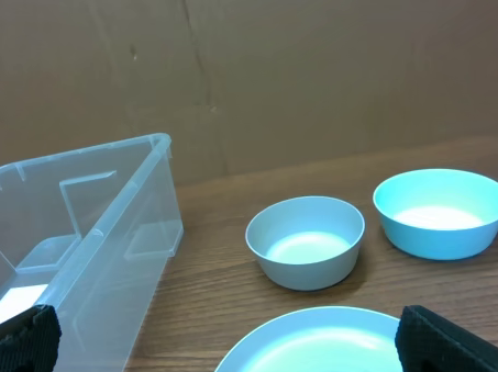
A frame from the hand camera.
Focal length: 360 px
- shift to point the jaws at the grey plate at pixel x=320, y=350: Right by 7.7 cm and down by 16.1 cm.
- the blue cup at pixel x=442, y=206 sideways correction: Right by 25.0 cm.
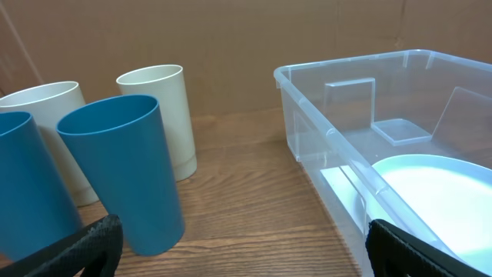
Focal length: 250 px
- the blue cup at pixel x=110, y=131 sideways correction: Left by 10.9 cm.
